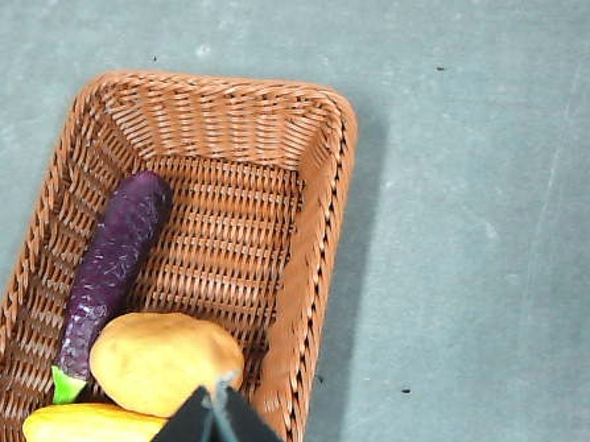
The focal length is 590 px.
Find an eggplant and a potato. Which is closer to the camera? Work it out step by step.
Eggplant: pixel (108, 281), depth ≈ 37.1 cm
Potato: pixel (165, 362), depth ≈ 32.5 cm
Compare the depths: 32.5 < 37.1
Answer: potato
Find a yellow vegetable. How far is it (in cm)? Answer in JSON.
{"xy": [90, 436], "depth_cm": 33.8}
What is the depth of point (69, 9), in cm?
51.2
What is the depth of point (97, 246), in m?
0.379
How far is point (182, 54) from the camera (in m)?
0.483
